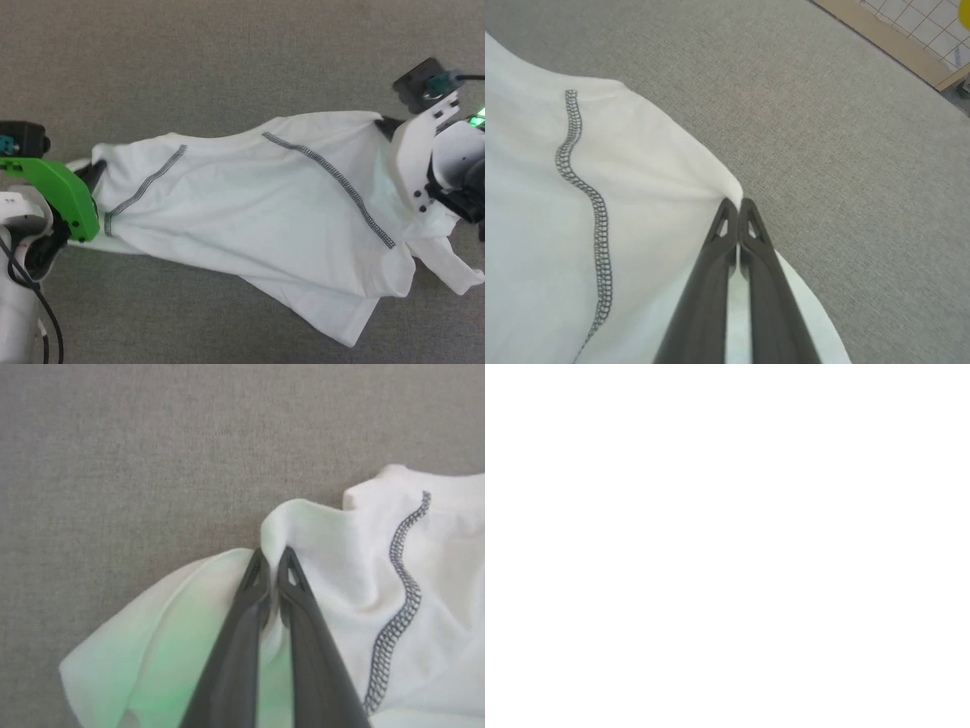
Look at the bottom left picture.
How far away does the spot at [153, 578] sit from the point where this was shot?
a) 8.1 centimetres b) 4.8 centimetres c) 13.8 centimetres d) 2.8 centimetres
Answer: c
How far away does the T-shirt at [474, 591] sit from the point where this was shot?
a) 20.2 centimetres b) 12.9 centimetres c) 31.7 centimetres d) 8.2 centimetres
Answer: b
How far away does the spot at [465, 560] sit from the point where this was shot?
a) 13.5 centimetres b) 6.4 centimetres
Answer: a
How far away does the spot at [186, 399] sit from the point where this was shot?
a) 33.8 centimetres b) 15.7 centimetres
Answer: b
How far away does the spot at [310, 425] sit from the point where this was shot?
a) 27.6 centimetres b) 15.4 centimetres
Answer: b
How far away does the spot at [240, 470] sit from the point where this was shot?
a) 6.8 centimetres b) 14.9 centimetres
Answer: b
